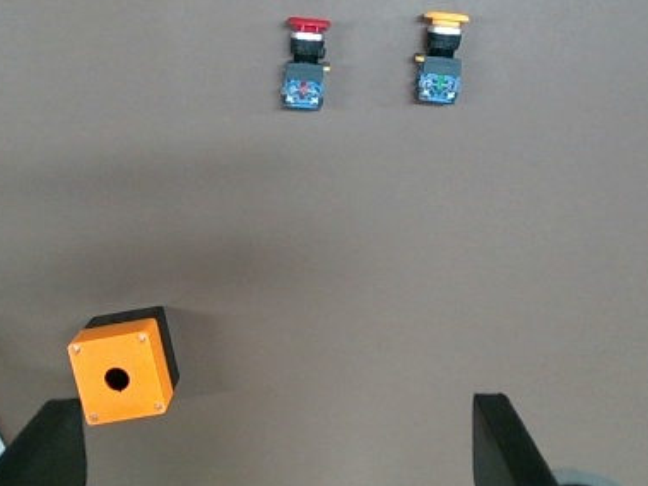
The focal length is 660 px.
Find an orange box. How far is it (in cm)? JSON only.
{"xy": [122, 353], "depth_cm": 57.0}
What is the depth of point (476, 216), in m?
0.616
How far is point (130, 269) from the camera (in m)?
0.621
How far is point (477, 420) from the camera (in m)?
0.157
